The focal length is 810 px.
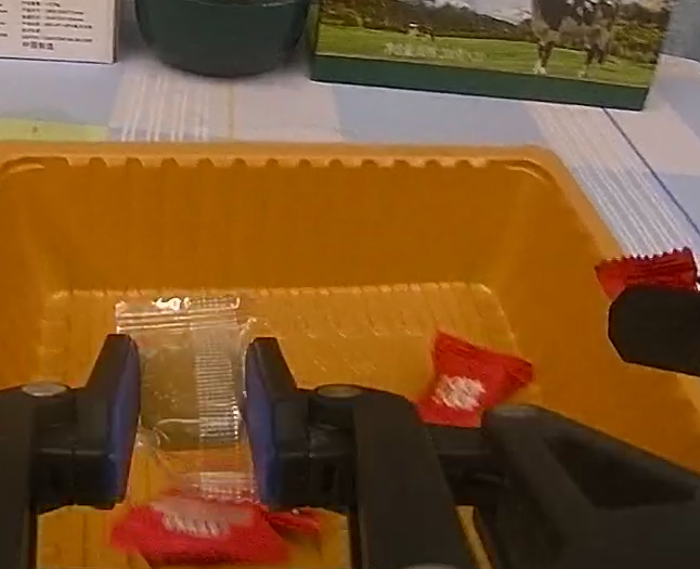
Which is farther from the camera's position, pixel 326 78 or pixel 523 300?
pixel 326 78

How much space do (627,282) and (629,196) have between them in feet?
1.085

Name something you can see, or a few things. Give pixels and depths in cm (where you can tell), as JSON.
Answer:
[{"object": "clear-wrapped snack", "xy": [188, 377]}, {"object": "orange tray", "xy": [272, 182], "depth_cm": 34.8}]

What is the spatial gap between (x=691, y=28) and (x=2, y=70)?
0.674 m

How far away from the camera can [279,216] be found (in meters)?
0.357

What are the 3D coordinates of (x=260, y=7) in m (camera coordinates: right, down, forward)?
(-0.056, -0.182, 0.509)

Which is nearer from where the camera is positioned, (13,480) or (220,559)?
(13,480)

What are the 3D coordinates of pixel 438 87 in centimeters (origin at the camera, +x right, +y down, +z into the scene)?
(6.6, -14.0, 57.1)

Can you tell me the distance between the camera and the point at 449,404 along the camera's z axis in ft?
1.015

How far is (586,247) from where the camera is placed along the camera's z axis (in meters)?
0.341

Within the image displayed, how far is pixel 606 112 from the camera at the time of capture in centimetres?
59.6

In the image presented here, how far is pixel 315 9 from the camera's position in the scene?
21.20 inches

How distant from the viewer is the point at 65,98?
1.587 feet

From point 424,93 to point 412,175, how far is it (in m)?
0.226

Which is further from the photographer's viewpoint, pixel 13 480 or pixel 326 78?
pixel 326 78

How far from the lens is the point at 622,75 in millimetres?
586

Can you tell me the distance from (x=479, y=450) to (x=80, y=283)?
0.285m

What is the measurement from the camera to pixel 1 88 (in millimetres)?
479
